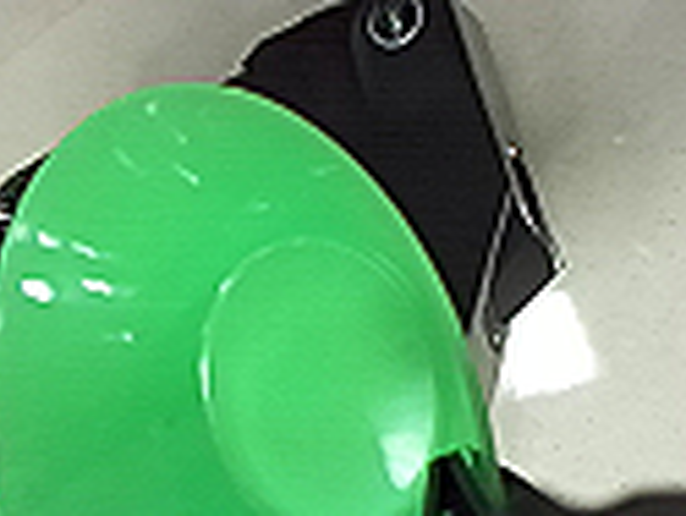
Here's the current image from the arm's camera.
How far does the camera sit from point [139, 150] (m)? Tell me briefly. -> In camera coordinates, point [139, 150] has a depth of 0.176m.
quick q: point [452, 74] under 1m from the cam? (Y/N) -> Y
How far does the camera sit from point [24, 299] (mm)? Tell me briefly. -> Point [24, 299] sits 185mm from the camera.
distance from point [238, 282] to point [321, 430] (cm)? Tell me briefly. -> Measured point to point, point [238, 282] and point [321, 430] are 6.1cm apart.
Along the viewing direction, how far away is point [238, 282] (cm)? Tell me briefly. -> In this image, the depth of point [238, 282] is roughly 18.6cm.
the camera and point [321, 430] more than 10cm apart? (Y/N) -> Y
